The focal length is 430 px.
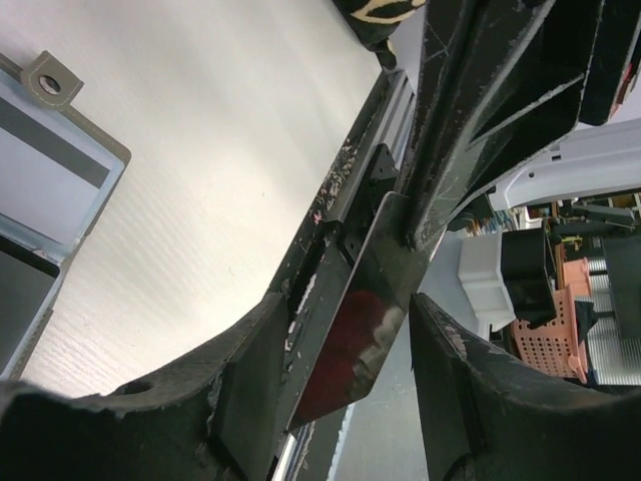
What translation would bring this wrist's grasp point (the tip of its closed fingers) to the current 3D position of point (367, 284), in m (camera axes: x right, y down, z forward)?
(0.007, -0.004, -0.002)

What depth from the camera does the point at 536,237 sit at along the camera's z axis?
0.77 m

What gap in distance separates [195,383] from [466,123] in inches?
4.00

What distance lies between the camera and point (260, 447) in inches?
3.92

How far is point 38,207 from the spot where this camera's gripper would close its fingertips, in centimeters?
16.2

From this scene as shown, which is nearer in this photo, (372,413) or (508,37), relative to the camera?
(508,37)

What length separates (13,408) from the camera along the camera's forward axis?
34 millimetres

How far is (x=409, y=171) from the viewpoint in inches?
5.46

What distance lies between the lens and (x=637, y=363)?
12.013 ft

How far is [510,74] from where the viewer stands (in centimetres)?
13.5

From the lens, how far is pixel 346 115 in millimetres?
520

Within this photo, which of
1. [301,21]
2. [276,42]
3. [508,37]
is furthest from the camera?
[301,21]

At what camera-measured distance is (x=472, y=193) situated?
0.15 meters

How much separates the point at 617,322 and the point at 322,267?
14.644 ft

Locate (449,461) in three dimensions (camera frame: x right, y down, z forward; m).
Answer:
(0.025, 0.044, 0.083)

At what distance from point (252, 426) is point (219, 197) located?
0.25 meters

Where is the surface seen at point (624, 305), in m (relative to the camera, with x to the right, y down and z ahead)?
(2.877, 0.612, 3.860)

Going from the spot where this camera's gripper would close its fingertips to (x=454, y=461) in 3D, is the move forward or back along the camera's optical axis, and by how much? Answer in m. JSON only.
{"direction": "back", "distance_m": 0.071}

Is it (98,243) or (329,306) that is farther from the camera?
(329,306)

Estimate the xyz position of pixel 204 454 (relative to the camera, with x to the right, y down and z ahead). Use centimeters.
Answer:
(-1.7, 3.1, 6.4)

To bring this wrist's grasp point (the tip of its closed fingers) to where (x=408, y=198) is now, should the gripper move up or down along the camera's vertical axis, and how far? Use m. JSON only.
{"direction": "up", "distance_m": 0.033}

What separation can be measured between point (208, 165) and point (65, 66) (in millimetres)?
105

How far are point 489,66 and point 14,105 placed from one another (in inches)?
8.45

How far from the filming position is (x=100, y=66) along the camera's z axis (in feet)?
0.86

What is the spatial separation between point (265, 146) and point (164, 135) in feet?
0.35

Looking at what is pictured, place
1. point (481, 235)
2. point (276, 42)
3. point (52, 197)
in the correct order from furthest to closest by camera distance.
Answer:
point (481, 235) > point (276, 42) > point (52, 197)

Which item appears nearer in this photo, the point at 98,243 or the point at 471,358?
the point at 471,358
